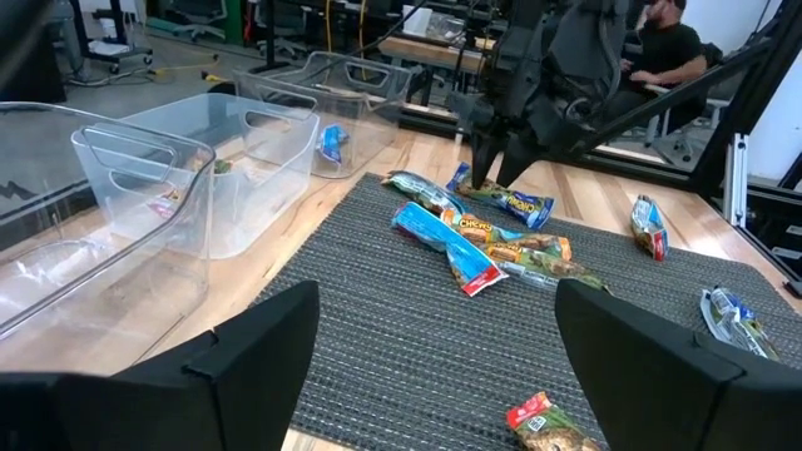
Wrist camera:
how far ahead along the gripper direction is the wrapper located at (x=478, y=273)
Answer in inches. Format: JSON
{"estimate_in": 8.8}
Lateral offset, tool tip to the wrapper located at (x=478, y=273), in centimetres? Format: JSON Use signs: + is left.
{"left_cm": -5.4}
